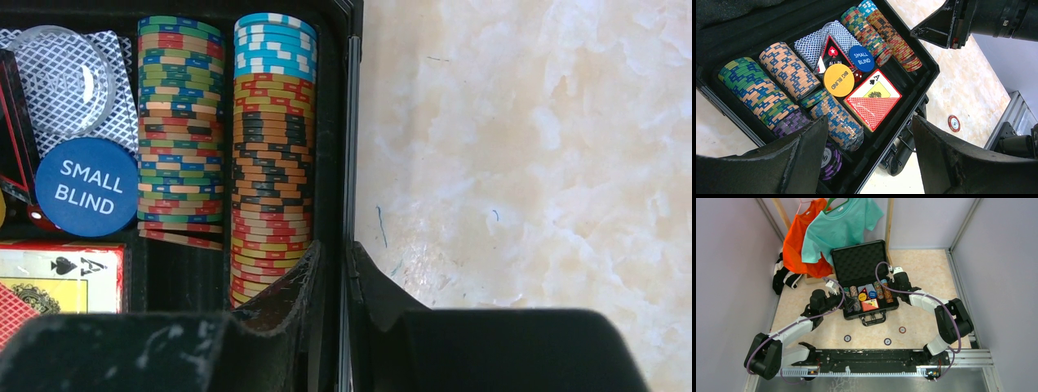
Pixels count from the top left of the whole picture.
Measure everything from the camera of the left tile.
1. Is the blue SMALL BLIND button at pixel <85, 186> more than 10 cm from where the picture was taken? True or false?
True
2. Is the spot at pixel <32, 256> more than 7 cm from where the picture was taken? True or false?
True
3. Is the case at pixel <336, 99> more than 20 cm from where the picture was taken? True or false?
False
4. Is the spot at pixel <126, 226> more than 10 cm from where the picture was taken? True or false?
True
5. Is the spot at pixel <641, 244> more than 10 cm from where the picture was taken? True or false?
True
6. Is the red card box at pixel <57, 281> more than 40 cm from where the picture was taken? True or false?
False
